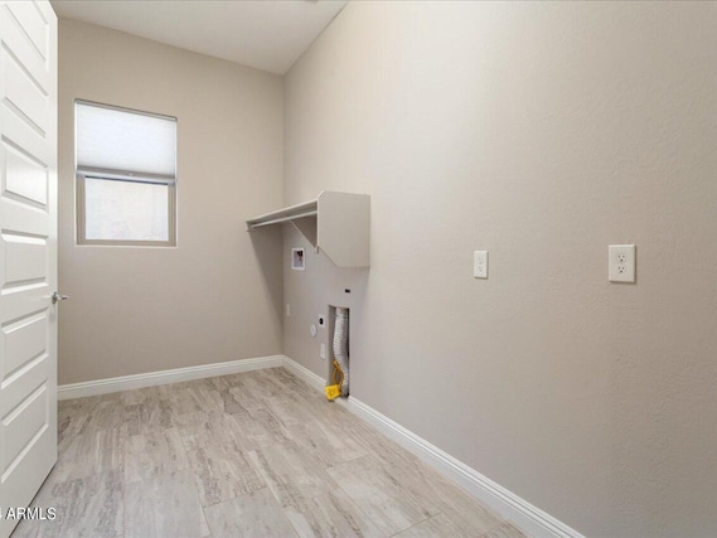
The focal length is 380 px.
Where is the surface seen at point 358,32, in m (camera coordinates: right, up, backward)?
(0.00, 1.55, -2.50)

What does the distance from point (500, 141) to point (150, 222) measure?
288cm

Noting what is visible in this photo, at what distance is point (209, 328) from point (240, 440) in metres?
1.41

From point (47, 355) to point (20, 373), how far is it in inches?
12.0

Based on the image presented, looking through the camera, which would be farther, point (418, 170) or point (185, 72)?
point (185, 72)

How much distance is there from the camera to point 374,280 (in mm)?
2361

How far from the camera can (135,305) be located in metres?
3.12

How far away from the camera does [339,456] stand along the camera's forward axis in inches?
80.0

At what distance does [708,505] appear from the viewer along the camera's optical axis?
995mm

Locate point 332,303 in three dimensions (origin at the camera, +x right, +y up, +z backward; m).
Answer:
(-0.19, -0.25, -2.85)

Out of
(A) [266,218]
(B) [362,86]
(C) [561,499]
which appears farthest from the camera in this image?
(A) [266,218]

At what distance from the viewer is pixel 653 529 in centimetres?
110

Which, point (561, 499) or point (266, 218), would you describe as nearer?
point (561, 499)

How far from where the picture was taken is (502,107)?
1.54m

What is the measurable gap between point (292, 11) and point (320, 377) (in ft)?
8.88

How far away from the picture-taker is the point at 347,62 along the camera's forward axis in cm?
263

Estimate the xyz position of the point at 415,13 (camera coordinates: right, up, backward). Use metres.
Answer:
(0.30, 1.34, -2.00)

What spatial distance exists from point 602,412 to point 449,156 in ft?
3.98

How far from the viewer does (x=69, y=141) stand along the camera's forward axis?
9.44 ft

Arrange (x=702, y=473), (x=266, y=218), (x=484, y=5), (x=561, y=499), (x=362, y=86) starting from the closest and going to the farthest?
1. (x=702, y=473)
2. (x=561, y=499)
3. (x=484, y=5)
4. (x=362, y=86)
5. (x=266, y=218)

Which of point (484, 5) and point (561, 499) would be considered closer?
point (561, 499)

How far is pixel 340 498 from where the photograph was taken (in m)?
1.68

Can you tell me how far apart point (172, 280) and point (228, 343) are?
0.74m
